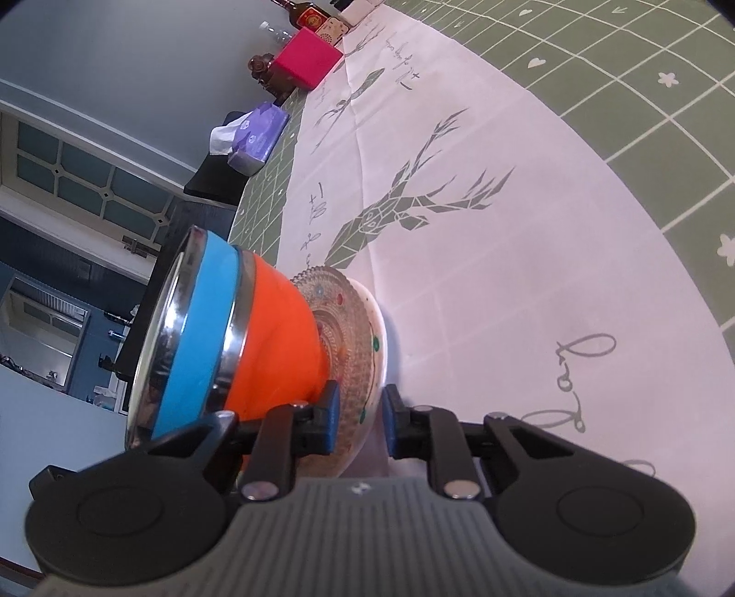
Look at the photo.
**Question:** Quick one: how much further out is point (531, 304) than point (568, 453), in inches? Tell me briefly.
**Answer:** Seen from the camera, point (531, 304) lies further off than point (568, 453) by about 2.8 inches.

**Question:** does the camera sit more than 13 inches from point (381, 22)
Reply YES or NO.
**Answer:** YES

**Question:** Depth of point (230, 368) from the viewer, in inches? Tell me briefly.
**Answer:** Looking through the camera, point (230, 368) is about 4.5 inches away.

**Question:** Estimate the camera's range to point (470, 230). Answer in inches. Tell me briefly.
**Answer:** In camera coordinates, point (470, 230) has a depth of 6.9 inches.

